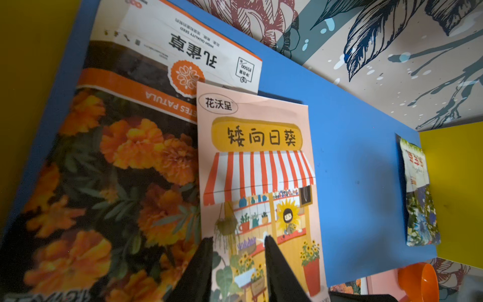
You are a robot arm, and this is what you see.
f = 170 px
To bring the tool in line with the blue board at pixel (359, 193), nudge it right.
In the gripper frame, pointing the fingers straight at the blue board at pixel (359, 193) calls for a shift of 14.1 cm right and 4.5 cm down.
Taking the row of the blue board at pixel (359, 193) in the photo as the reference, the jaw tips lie below it.
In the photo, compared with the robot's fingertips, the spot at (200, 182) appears higher.
